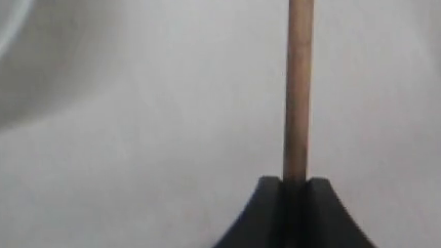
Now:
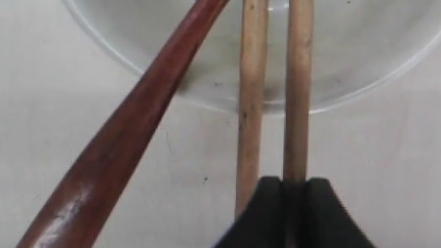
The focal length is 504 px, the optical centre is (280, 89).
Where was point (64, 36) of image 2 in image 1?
out of view
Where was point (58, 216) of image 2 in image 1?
out of view
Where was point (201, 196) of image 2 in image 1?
out of view
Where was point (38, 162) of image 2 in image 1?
out of view
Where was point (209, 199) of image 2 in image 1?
out of view
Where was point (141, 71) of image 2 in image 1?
out of view
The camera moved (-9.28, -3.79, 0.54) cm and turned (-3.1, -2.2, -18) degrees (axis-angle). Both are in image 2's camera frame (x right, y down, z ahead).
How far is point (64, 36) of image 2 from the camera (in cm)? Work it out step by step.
Match in image 1: out of view, so can't triangulate
Estimated depth ≈ 19.0 cm
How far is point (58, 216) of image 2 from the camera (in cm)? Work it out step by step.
Match in image 1: out of view, so can't triangulate
Estimated depth ≈ 11.3 cm
